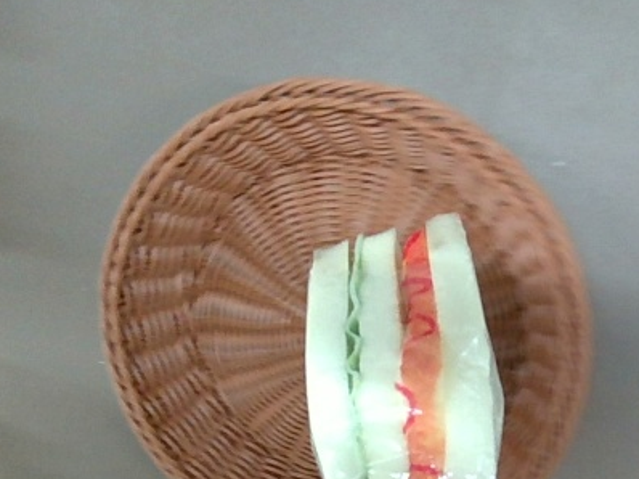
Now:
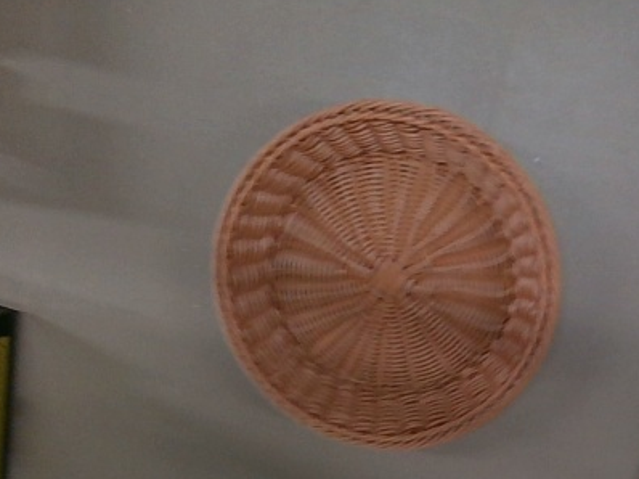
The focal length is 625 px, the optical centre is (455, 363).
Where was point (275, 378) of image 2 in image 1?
[194, 466]
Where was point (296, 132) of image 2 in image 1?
[203, 127]
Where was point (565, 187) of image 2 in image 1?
[600, 203]
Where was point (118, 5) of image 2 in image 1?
out of view
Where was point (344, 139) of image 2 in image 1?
[277, 136]
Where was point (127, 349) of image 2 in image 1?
[19, 415]
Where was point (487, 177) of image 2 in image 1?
[483, 191]
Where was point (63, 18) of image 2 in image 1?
out of view
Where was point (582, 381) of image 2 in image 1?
[620, 472]
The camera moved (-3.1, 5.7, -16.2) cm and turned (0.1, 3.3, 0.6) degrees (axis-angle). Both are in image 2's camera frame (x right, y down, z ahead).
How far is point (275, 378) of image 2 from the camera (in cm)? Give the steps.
In image 1: (194, 466)
Lens distortion: small
With the camera's turn undone = (194, 466) rotated by (-0.1, -3.3, -0.6) degrees = (152, 473)
Shift in x = 152 − 275 = -123 px
Pixels from centre = 152 − 455 = -303 px
Depth = (focal length × move right − pixels from centre × move ahead) ÷ shift = (625 × (-3.1) − (-303) × (-16.2)) ÷ (-123) = (-1937.5 − 4908.6) ÷ (-123) = -6846.1 ÷ (-123) = 55.7 cm
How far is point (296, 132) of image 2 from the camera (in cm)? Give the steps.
In image 1: (203, 127)
Lens distortion: small
With the camera's turn undone = (203, 127) rotated by (-0.1, -3.3, -0.6) degrees = (158, 125)
Shift in x = 158 − 296 = -138 px
Pixels from centre = 158 − 455 = -297 px
Depth = (focal length × move right − pixels from centre × move ahead) ÷ shift = (625 × (-3.1) − (-297) × (-16.2)) ÷ (-138) = (-1937.5 − 4811.4) ÷ (-138) = -6748.9 ÷ (-138) = 48.9 cm
